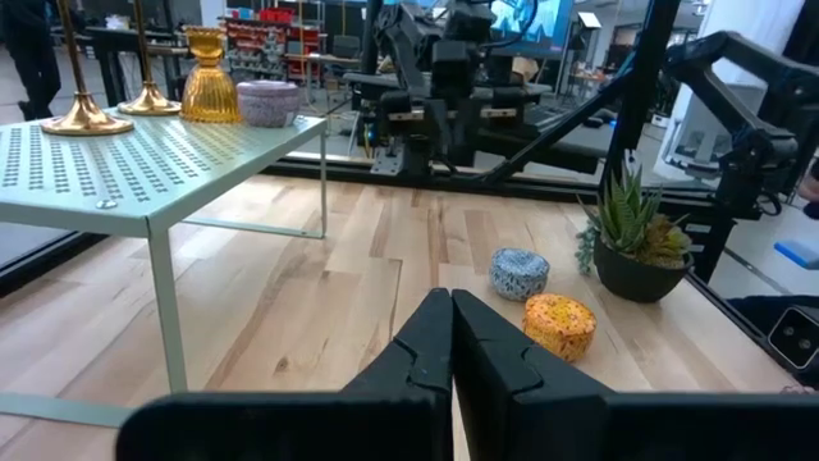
### How do I reposition the tool tip sideways and up or down so it's aimed at the gold candle stick holder seen at x=86, y=122 in inches?
Left by 12.2 inches; up by 0.9 inches

### What is the forward (approach-axis) distance from the jaw tips to the orange patterned puck seen at x=558, y=320 in inches?
8.6 inches

### Estimate how much forward motion is left before the fingertips come level with the gold candle stick holder seen at x=86, y=122. In inches, please.
11.3 inches

### Point the gripper at the orange patterned puck seen at x=558, y=320: going by the camera picture, up or down?
Down

